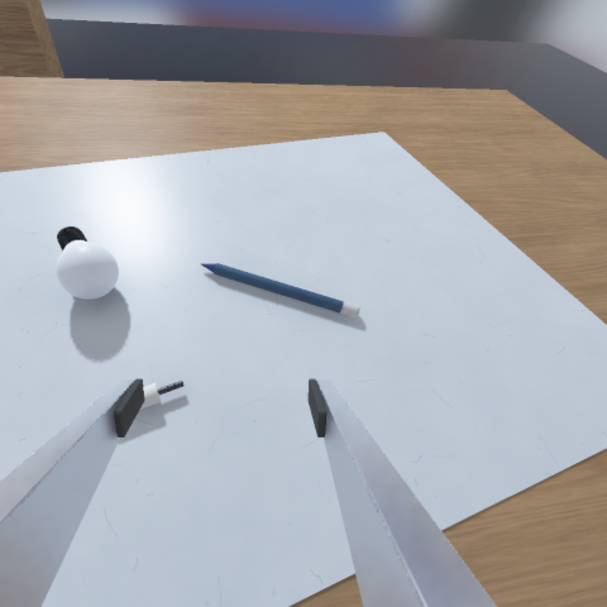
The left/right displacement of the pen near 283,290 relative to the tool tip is 29 millimetres right.
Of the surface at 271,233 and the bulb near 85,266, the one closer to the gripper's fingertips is the bulb near 85,266.
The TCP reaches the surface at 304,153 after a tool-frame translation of 61 millimetres right, 110 millimetres up and 288 millimetres forward.
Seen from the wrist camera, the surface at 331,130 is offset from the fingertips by 100 millimetres right.
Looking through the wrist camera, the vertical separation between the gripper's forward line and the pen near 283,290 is 4 millimetres up.
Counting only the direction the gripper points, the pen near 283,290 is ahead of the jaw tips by 121 millimetres.
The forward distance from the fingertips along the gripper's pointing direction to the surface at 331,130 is 338 millimetres.
